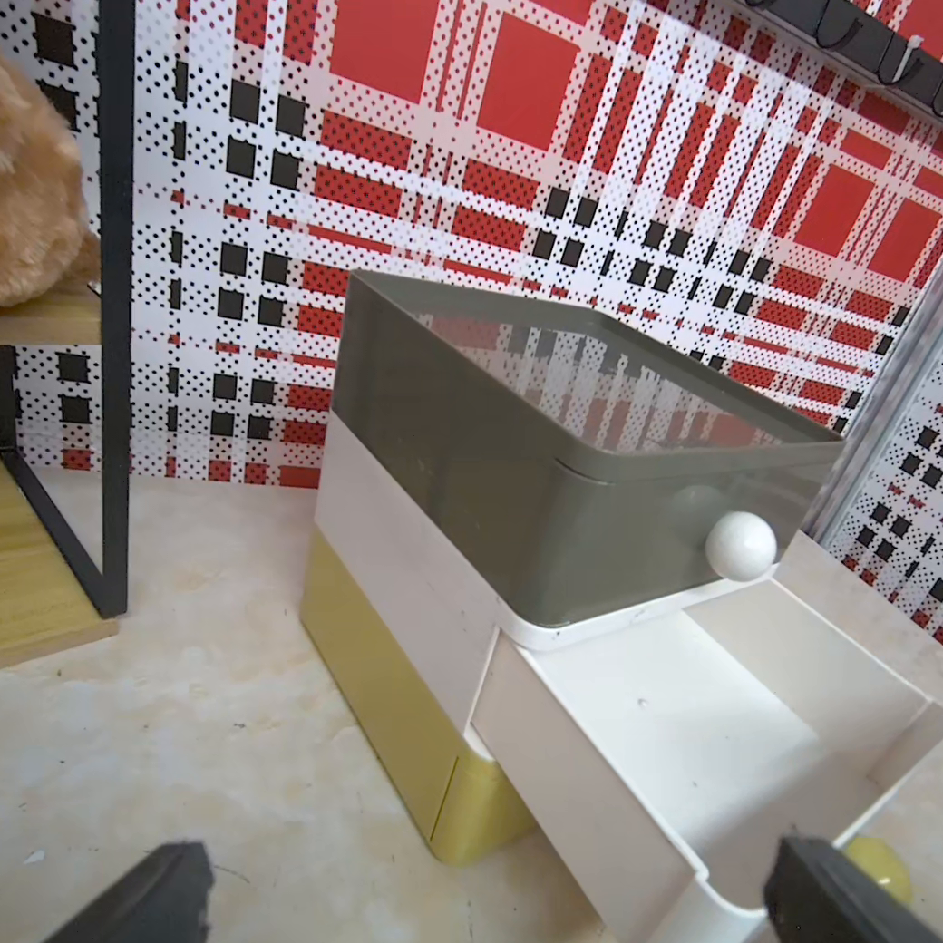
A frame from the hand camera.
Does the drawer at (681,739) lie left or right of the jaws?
right
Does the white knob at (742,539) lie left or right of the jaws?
right
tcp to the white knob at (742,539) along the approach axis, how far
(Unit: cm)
roughly 16.5 centimeters
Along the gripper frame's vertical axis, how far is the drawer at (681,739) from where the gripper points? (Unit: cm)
down: 13.7 centimeters
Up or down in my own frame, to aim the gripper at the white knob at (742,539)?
down
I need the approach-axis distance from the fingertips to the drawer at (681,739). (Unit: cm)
roughly 16.4 centimeters
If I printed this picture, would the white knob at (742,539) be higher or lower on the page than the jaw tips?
higher
